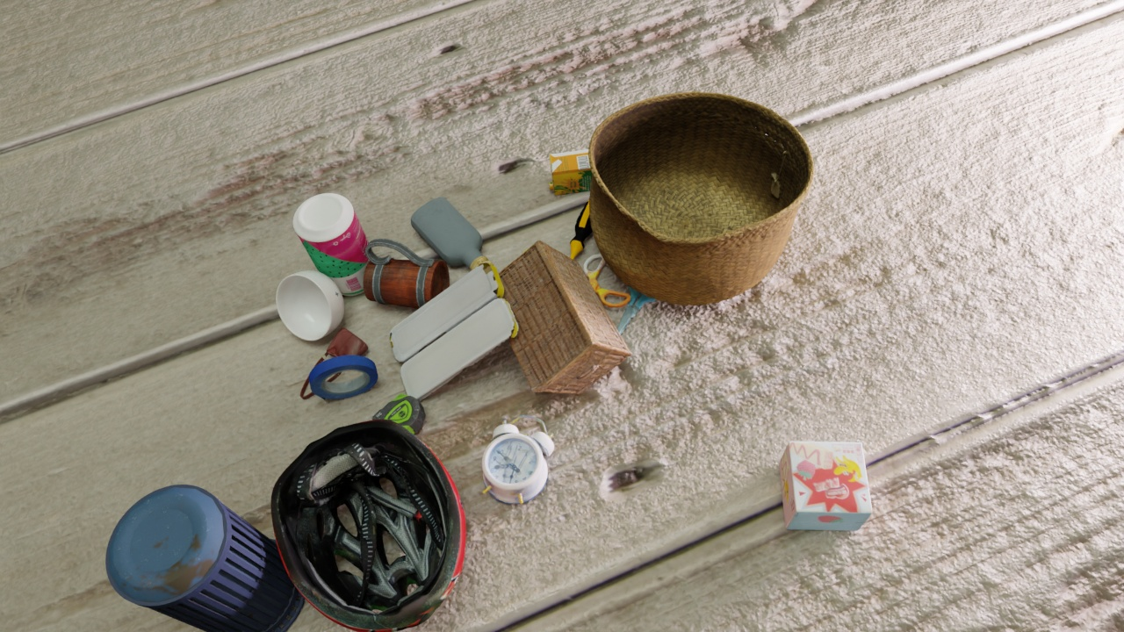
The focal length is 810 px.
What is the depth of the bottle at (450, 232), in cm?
128.5
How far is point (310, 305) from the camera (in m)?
1.189
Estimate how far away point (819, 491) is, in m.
0.985
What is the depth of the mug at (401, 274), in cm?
122.0
